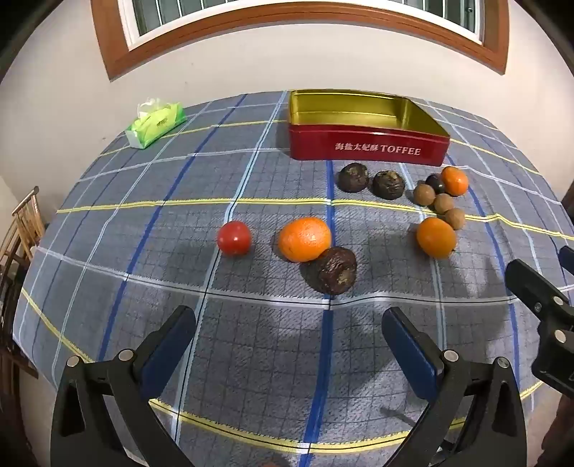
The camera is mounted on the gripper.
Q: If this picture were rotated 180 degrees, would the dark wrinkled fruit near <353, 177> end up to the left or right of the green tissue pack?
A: left
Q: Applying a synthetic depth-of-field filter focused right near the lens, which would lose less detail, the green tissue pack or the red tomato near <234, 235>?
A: the red tomato
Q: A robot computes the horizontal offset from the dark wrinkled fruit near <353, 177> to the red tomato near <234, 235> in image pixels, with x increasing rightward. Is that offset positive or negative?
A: negative
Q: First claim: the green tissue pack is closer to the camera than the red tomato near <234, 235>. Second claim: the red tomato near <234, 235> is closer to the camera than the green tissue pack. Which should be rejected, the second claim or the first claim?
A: the first claim
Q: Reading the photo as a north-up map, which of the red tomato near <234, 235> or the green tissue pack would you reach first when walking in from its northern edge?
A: the green tissue pack
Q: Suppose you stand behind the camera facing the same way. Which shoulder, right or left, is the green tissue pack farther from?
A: right
